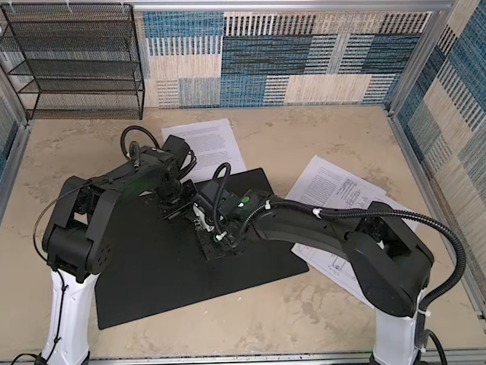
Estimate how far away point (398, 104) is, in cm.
124.1
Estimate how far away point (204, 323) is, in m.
0.837
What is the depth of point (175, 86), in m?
1.209
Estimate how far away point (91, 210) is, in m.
0.612
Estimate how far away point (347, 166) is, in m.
1.096
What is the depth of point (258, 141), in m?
1.155
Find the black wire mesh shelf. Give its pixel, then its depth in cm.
(63, 61), 112.6 cm
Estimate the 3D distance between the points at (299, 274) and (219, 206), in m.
0.323
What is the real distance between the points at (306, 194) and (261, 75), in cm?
39.1
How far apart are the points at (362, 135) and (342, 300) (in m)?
0.517
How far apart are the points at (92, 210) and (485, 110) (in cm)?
88.7
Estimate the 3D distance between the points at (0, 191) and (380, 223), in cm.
99.5
